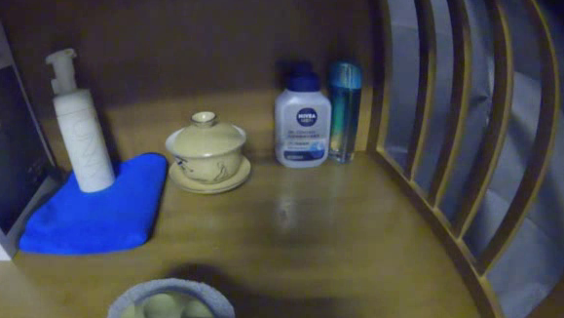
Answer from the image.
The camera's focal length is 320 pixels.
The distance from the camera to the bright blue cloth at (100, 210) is 265mm.
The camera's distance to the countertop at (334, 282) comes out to 235mm.
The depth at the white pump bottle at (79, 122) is 277mm.
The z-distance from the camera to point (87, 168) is 292mm.
